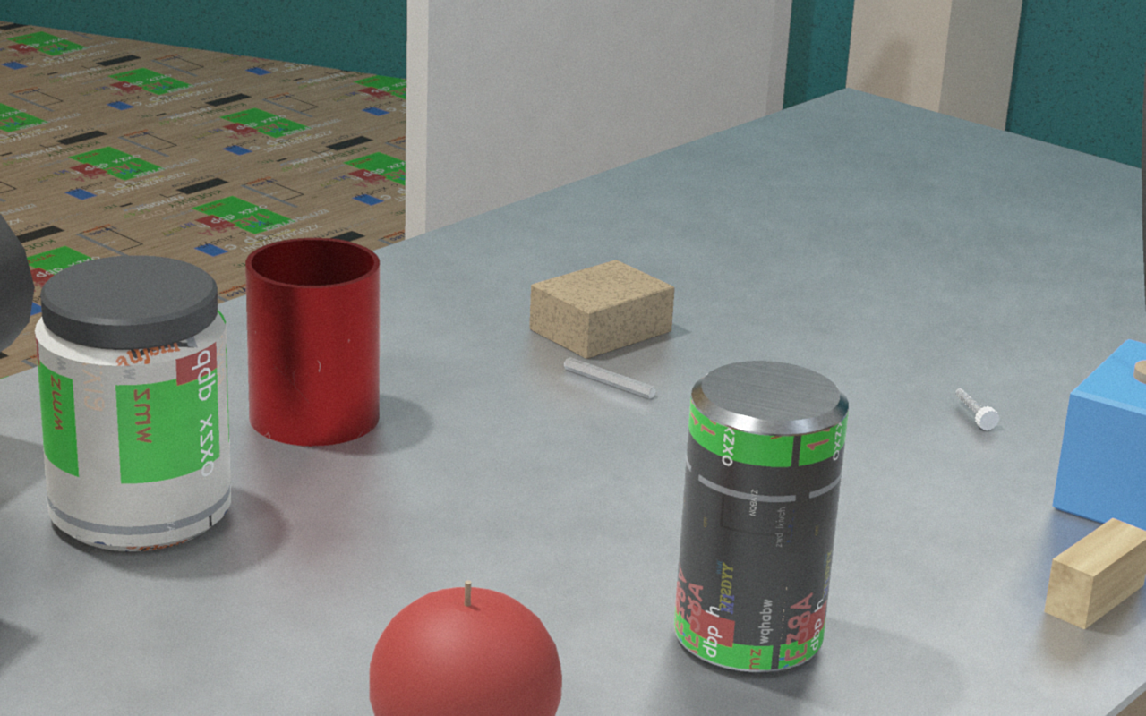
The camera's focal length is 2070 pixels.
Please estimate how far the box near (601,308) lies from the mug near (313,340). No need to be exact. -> 197 millimetres
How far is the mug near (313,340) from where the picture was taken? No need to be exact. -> 1041 millimetres
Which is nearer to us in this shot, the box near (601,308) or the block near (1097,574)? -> The block
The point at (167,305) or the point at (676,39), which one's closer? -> The point at (167,305)
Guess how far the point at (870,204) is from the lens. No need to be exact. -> 1430 millimetres
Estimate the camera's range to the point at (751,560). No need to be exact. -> 862 millimetres
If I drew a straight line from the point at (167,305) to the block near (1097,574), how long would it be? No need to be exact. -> 433 millimetres
